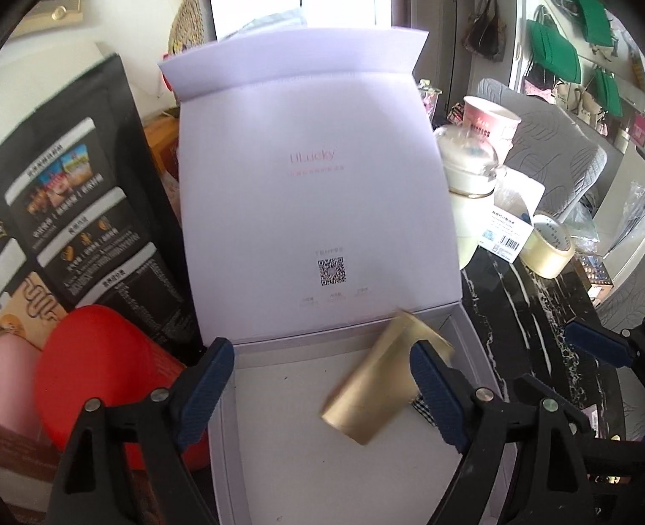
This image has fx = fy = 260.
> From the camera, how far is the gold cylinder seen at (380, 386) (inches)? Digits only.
6.5
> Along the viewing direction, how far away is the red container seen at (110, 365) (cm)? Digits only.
8.8
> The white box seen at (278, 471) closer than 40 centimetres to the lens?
yep
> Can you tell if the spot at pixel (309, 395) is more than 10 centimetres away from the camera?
yep
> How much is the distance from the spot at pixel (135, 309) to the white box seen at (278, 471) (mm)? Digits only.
180
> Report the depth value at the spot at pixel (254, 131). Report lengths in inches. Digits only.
7.3
